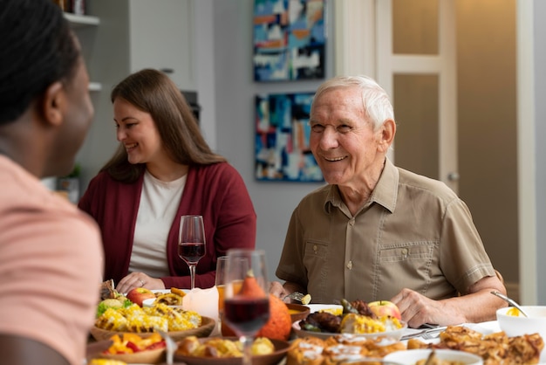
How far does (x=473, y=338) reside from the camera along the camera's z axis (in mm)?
1447

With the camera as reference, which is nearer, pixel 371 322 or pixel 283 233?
pixel 371 322

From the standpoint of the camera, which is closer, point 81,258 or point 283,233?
point 81,258

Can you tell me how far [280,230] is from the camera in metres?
5.12

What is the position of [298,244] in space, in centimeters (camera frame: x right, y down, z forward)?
(8, 20, 243)

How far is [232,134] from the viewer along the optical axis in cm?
540

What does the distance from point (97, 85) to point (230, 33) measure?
112 cm

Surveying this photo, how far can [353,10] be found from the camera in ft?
15.8

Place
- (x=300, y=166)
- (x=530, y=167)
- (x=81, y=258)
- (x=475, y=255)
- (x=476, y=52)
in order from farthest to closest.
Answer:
(x=476, y=52)
(x=300, y=166)
(x=530, y=167)
(x=475, y=255)
(x=81, y=258)

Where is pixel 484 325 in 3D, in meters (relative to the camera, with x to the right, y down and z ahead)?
(0.47, 0.32, 1.70)

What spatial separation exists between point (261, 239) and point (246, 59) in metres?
1.25

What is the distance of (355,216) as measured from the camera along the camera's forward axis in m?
2.27

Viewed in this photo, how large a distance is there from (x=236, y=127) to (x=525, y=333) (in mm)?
3989

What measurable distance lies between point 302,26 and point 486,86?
232 cm

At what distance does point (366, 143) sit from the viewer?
7.41 ft

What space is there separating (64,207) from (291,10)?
431 cm

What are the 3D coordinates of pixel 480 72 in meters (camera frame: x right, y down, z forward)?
(1.79, -0.95, 6.62)

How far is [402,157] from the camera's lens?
16.4ft

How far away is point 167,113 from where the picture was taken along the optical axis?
287cm

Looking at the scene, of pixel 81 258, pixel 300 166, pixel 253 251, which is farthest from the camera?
pixel 300 166

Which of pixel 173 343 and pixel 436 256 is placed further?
pixel 436 256

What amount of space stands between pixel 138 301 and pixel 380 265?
699mm

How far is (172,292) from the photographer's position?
2012 millimetres
